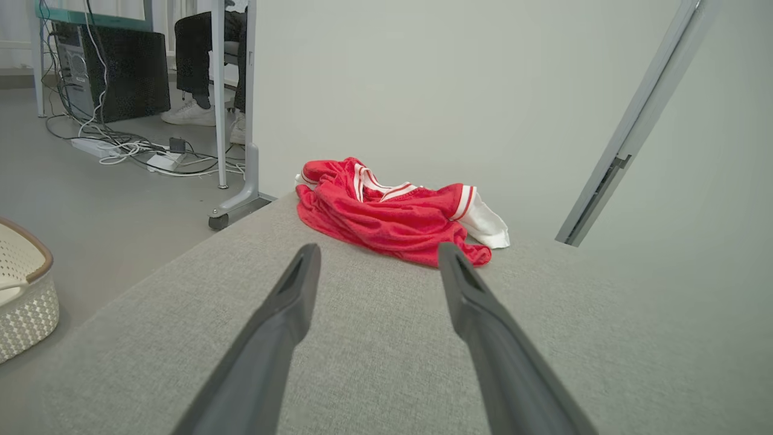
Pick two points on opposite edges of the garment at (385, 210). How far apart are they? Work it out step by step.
Physical size: about 31.5 cm
Edges: (294, 189), (509, 240)
Size in the image = sqrt((509 - 294)^2 + (240 - 189)^2) = 221 px
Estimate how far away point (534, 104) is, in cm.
71.1
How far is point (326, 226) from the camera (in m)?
0.358
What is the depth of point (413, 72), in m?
0.761
